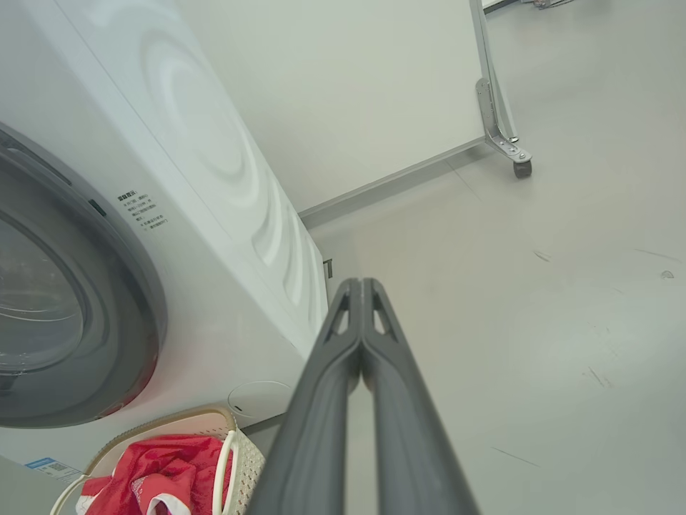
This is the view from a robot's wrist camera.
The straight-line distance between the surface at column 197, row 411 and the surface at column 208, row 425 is 1 in.
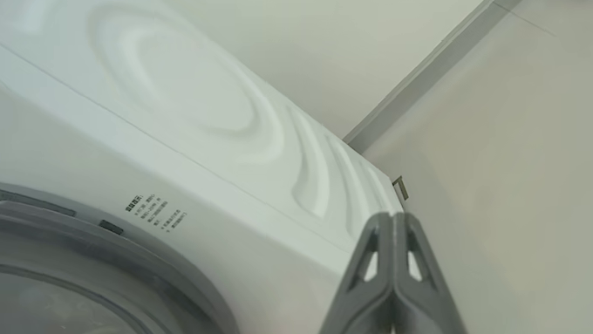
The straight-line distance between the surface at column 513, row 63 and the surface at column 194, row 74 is 23 in.
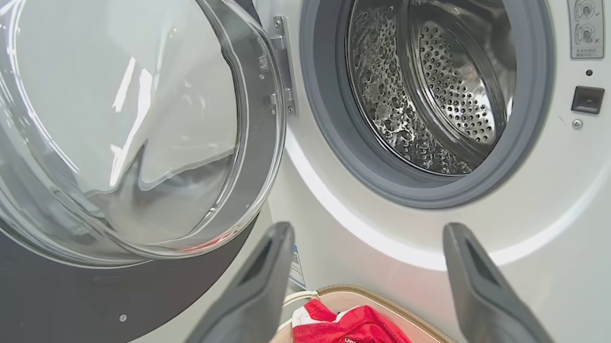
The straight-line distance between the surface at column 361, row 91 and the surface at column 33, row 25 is 15 in.
